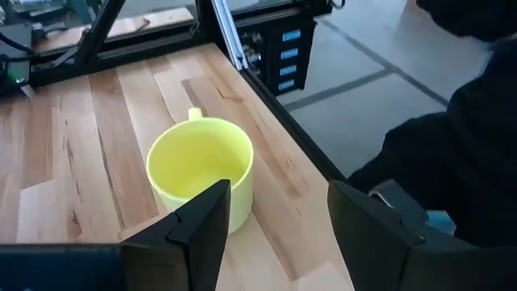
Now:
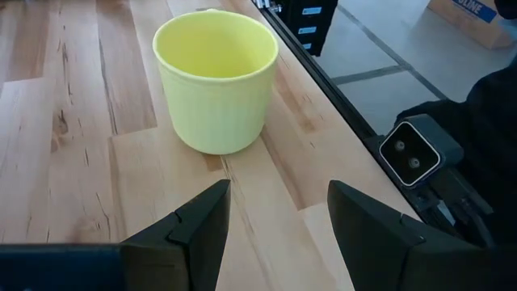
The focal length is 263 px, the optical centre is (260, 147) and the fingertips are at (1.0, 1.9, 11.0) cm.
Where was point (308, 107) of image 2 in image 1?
[292, 172]
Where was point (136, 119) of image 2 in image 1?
[140, 209]
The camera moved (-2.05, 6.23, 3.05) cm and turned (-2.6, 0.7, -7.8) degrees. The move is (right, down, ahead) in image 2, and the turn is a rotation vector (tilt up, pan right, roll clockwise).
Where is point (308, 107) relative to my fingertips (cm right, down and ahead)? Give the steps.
Match in image 1: (292, 172)
Lens distortion: small
Corrected for the turn = (292, 172) rotated by (2.6, -0.7, 7.8) degrees = (286, 164)
Disparity in y = 164 - 107 = 57 px
Pixels from centre = 164 - 147 = 17 px
Depth = (focal length × move down - pixels from centre × move ahead) / disparity = (263 × 6.23 - 17 × 3.05) / 57 = (1638.49 - 51.85) / 57 = 1586.64 / 57 = 27.8 cm
Right of the camera = (x - centre x) × depth / focal length = (308 - 260) × 27.8 / 263 = 5.1 cm
Down from the camera = (y - centre y) × depth / focal length = (107 - 147) × 27.8 / 263 = -4.2 cm
Offset = (right, down, depth) - fingertips = (5.1, -4.2, 27.8) - (1.0, 1.9, 11.0) = (4.1, -6.1, 16.8) cm
Between the fingers? no
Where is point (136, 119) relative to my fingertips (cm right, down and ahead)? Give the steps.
Match in image 1: (140, 209)
Lens distortion: small
Corrected for the turn = (140, 209) rotated by (2.6, -0.7, 7.8) degrees = (131, 180)
Disparity in y = 180 - 119 = 61 px
Pixels from centre = 180 - 147 = 33 px
Depth = (focal length × move down - pixels from centre × move ahead) / disparity = (263 × 6.23 - 33 × 3.05) / 61 = (1638.49 - 100.65) / 61 = 1537.84 / 61 = 25.2 cm
Right of the camera = (x - centre x) × depth / focal length = (136 - 260) × 25.2 / 263 = -11.9 cm
Down from the camera = (y - centre y) × depth / focal length = (119 - 147) × 25.2 / 263 = -2.7 cm
Offset = (right, down, depth) - fingertips = (-11.9, -2.7, 25.2) - (1.0, 1.9, 11.0) = (-12.9, -4.6, 14.2) cm
Between the fingers? no
